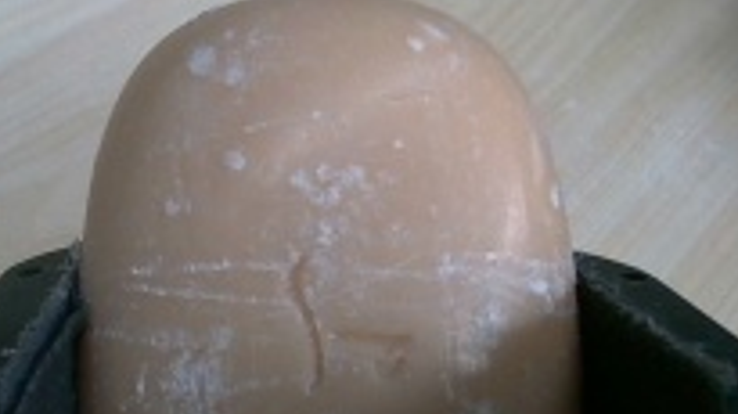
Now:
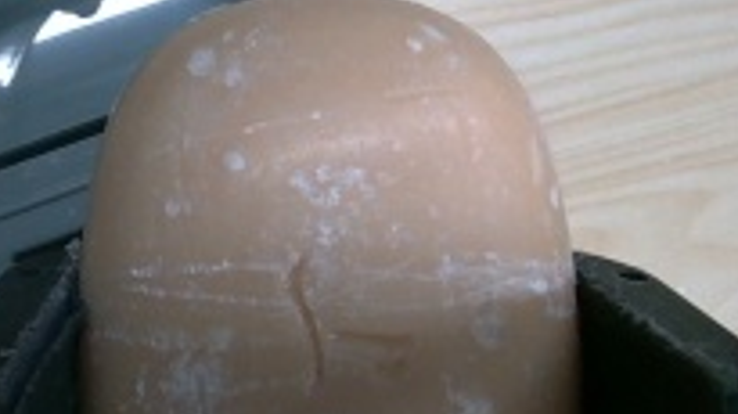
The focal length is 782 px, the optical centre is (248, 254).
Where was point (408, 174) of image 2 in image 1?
moved
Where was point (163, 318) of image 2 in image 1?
moved
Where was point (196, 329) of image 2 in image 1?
moved
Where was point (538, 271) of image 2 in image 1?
moved
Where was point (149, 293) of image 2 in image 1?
moved
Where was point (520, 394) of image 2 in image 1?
moved
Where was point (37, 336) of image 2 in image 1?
on the gripper
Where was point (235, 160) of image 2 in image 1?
moved
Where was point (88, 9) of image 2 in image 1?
out of view
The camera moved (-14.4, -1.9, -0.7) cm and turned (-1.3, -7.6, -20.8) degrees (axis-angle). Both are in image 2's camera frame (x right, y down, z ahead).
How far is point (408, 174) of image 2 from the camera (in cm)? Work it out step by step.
Match in image 1: it moved, so can't triangulate
Depth by eye ≈ 8.0 cm
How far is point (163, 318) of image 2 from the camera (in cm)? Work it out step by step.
Match in image 1: it moved, so can't triangulate
Depth by eye ≈ 8.0 cm
